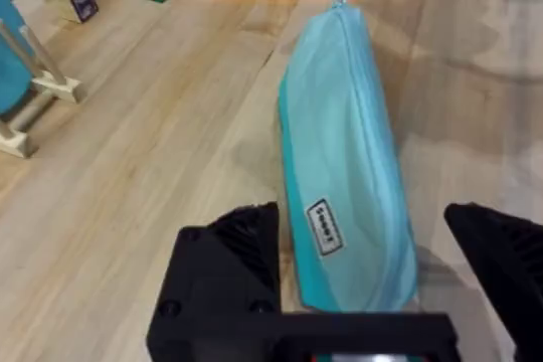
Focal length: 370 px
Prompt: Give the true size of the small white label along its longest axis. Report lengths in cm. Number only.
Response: 3

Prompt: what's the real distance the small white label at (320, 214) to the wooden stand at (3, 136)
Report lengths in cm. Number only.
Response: 26

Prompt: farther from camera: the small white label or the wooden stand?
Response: wooden stand

